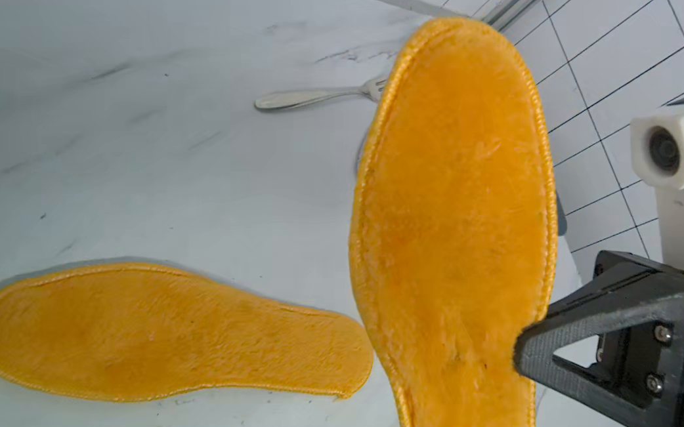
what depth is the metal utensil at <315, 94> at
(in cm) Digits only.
46.8
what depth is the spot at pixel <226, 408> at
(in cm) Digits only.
33.3
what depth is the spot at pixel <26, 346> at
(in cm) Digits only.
29.3
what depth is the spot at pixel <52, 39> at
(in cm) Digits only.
36.3
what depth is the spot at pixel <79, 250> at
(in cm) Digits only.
32.6
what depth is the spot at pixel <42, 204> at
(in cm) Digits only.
32.5
